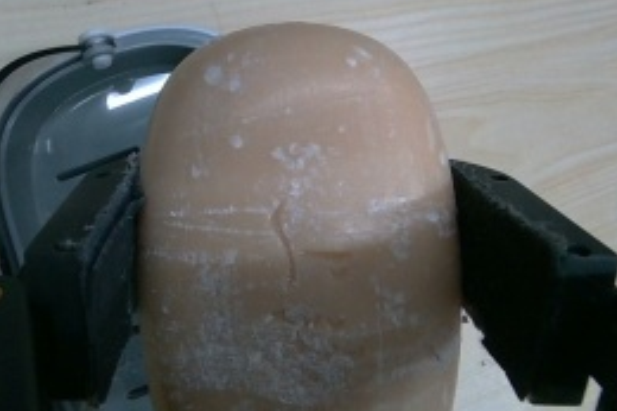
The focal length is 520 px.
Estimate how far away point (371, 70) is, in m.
0.090
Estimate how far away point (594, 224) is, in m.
0.239
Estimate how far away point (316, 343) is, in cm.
7.8
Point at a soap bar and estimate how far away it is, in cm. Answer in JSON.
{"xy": [300, 241], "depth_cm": 7.9}
